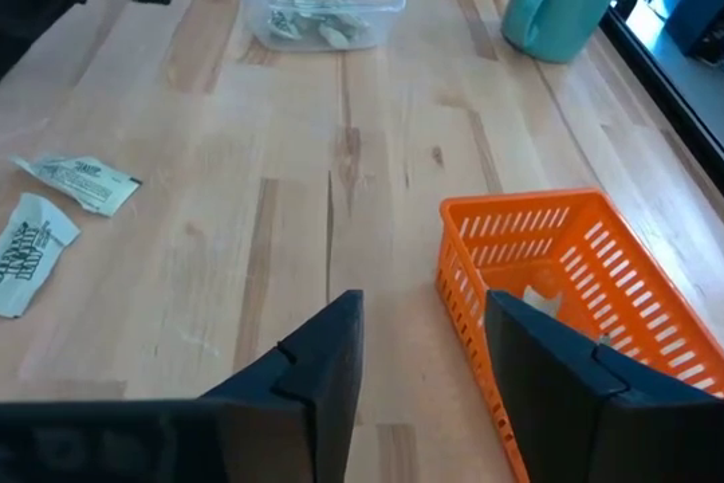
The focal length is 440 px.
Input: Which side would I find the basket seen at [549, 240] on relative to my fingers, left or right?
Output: Right
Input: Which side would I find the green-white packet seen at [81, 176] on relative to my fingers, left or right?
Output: Left
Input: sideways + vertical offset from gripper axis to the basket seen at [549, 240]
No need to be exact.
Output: Right by 9 centimeters and down by 4 centimeters
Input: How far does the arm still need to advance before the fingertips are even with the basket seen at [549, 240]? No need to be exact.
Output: About 16 centimeters
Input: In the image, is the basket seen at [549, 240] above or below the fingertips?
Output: Above
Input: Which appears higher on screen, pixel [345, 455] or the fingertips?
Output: The fingertips
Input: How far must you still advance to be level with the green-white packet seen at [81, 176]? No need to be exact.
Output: About 14 centimeters
